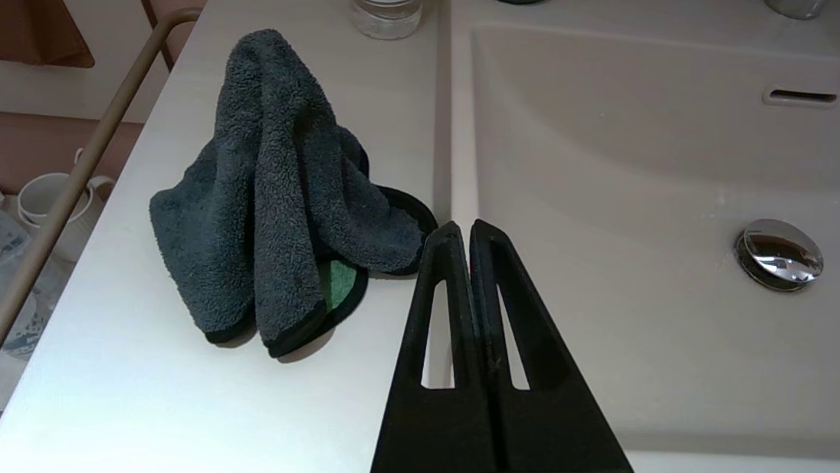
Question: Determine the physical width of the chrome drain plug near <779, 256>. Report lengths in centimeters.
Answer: 6

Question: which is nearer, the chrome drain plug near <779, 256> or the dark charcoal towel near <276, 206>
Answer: dark charcoal towel

